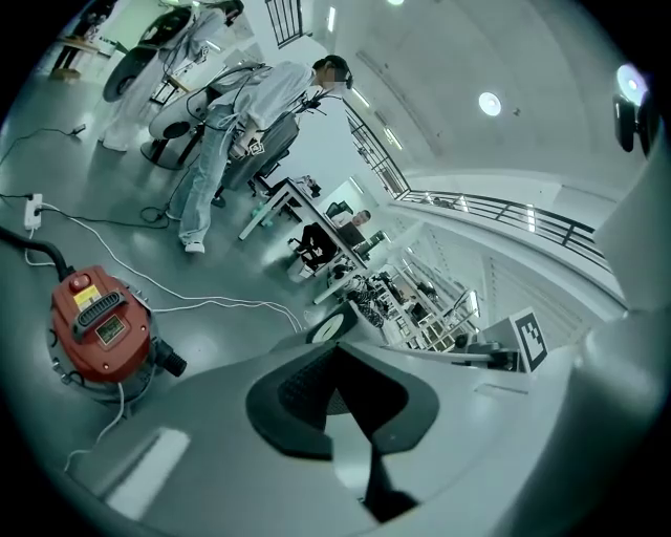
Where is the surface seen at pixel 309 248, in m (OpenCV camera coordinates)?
(-0.403, -0.312, 2.504)

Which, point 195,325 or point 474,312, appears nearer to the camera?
point 195,325

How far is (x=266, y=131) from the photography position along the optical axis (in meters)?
1.074

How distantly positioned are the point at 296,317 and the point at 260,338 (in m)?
0.488

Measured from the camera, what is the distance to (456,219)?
253.3 cm

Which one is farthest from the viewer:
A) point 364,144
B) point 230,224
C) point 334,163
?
point 364,144

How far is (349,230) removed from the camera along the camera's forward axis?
1814mm

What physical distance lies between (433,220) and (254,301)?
12.058 ft

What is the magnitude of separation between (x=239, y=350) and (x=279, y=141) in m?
1.813

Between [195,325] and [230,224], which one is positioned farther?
[230,224]

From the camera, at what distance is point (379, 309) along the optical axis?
2631 mm

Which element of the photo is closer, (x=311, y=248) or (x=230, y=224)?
(x=230, y=224)

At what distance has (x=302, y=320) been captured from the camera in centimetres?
144.1

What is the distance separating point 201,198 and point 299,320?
3.961 ft

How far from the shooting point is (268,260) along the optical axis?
1.661 meters

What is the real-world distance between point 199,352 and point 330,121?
4235 millimetres

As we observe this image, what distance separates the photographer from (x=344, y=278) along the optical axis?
1844mm

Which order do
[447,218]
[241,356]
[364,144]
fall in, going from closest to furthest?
[241,356] < [447,218] < [364,144]

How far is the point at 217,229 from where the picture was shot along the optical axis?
1222 mm

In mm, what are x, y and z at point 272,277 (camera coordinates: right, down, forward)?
(-624, 99, 1509)

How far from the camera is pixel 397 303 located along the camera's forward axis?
2.663m

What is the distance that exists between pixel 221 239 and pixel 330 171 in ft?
10.363

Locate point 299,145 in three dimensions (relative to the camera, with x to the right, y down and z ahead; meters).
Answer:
(-0.766, -2.637, 2.874)
